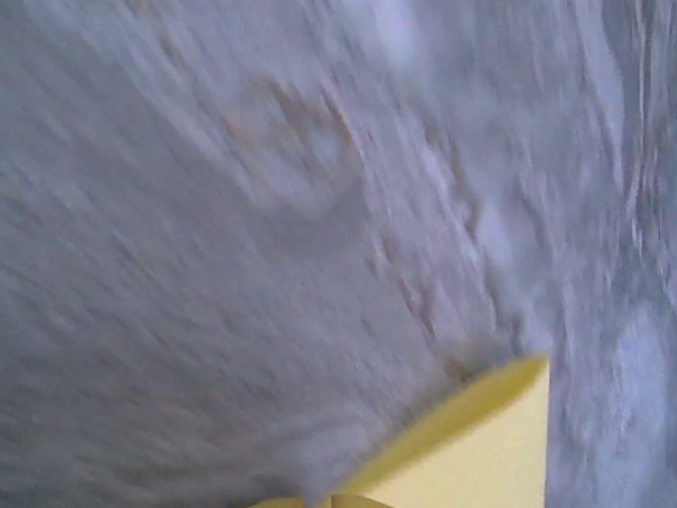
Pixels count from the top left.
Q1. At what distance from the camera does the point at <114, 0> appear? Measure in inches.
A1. 2.4 inches

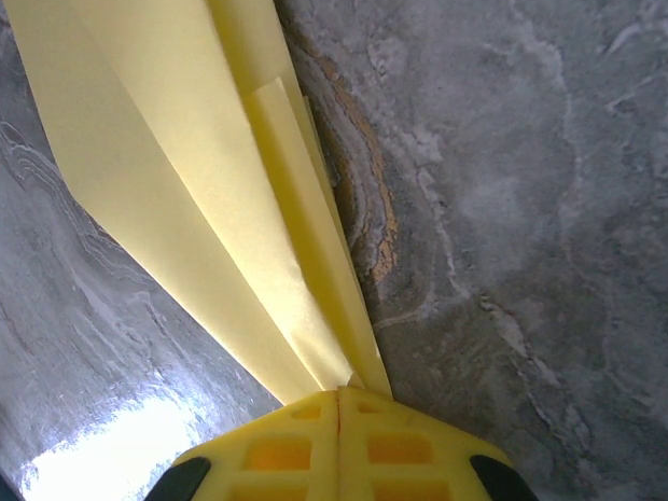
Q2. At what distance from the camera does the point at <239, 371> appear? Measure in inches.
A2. 4.4 inches

